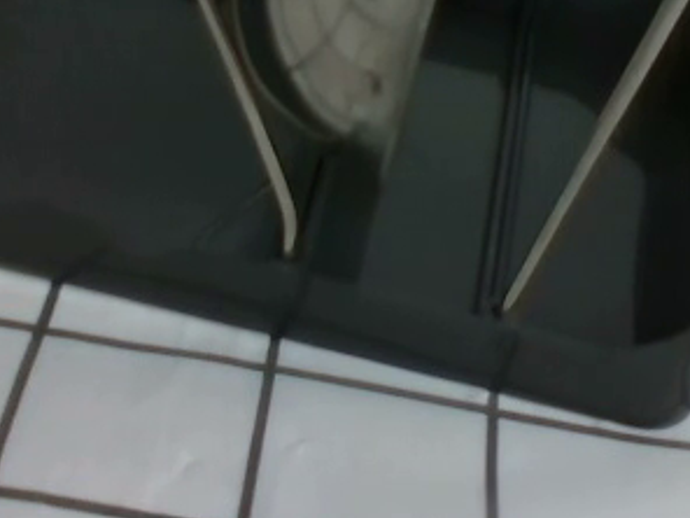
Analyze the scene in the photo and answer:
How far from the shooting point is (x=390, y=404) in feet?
1.02

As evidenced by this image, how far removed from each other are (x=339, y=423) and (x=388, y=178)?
0.08m

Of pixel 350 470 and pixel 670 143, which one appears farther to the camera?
pixel 670 143

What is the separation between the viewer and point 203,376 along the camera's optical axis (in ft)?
1.01

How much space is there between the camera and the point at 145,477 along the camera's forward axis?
288mm

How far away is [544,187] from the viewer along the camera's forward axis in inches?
14.68

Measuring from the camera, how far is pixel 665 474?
31.4 centimetres

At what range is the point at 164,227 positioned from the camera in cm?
33.6

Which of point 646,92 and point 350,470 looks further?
point 646,92

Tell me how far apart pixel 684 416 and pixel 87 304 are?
0.14 metres

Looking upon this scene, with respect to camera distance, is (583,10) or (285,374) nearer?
(285,374)

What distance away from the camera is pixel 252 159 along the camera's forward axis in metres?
0.36

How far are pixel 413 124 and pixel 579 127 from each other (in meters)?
0.05

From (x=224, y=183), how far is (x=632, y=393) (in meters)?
0.11

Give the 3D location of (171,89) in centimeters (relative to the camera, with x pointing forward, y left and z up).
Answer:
(37.0, 4.6, 4.4)

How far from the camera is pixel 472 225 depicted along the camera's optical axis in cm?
35.7

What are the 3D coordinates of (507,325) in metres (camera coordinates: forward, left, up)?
(0.304, -0.035, -0.014)
